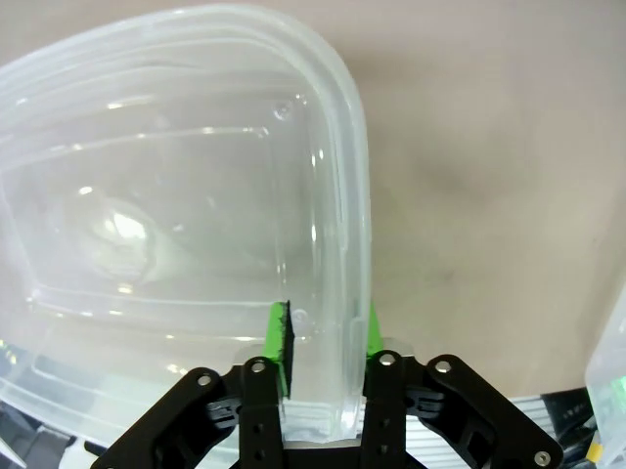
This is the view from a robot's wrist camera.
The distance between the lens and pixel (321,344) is twenty-two centimetres.
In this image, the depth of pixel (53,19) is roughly fifteen centimetres.
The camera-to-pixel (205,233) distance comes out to twenty-one centimetres.
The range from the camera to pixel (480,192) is eighteen centimetres.
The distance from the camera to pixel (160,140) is eighteen centimetres.
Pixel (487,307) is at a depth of twenty-one centimetres.
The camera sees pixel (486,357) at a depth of twenty-three centimetres.
